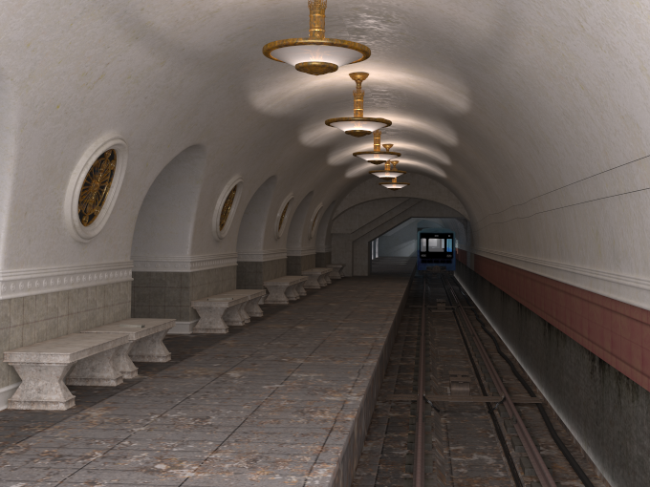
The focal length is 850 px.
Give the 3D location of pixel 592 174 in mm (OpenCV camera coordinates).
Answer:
(2673, -691, 8336)

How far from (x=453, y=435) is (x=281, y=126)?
6.28 m

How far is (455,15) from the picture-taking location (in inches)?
321

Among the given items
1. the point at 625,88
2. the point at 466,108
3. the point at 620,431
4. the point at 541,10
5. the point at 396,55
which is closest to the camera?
the point at 625,88

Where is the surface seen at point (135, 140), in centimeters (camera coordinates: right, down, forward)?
(-218, -119, 983)

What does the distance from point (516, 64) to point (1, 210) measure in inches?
199

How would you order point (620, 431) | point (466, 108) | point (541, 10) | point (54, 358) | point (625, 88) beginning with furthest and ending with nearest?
point (466, 108)
point (620, 431)
point (54, 358)
point (541, 10)
point (625, 88)

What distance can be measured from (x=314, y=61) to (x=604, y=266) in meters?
3.66

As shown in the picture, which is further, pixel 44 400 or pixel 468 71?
pixel 468 71

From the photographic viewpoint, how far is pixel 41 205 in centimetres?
824

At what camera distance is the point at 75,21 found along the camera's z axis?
22.5ft

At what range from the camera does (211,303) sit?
1366 cm

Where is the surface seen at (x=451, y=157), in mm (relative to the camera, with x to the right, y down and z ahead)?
(3092, -2110, 20489)

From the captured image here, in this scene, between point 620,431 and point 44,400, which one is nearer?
point 44,400

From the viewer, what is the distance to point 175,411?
25.1ft

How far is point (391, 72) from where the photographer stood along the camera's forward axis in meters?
12.3

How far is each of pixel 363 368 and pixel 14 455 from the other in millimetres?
4764

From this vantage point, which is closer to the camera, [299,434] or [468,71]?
[299,434]

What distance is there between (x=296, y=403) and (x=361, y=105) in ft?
19.2

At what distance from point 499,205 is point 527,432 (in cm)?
899

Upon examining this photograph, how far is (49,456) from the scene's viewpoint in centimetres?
610

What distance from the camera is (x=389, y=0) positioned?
8445mm

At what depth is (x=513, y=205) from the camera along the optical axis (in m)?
15.6
